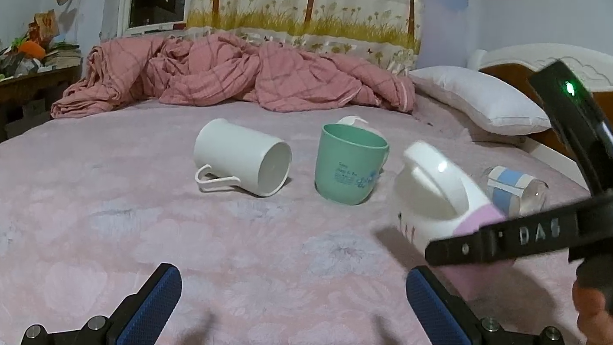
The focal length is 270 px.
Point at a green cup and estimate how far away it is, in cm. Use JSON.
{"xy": [352, 154], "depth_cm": 30.6}
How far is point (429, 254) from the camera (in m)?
0.155
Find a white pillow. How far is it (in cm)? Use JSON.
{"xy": [487, 99], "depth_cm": 68.2}
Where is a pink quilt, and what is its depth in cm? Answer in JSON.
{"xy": [217, 68], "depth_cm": 88.9}
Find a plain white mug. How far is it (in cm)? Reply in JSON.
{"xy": [246, 158], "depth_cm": 30.5}
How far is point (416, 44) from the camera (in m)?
1.117
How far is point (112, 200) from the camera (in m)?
0.268
